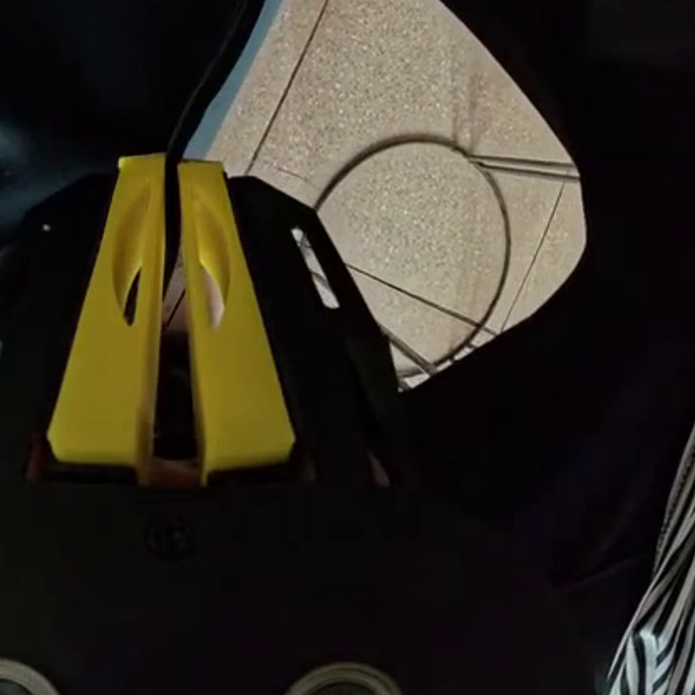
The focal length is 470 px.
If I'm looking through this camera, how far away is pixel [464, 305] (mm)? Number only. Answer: 1065
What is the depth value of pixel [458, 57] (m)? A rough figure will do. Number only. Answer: 0.84
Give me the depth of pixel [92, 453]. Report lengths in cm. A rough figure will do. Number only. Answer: 6
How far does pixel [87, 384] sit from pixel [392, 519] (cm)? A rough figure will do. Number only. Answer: 5
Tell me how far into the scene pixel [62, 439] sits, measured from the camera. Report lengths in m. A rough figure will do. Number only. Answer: 0.06
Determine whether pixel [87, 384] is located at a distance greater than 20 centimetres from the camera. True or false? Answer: false
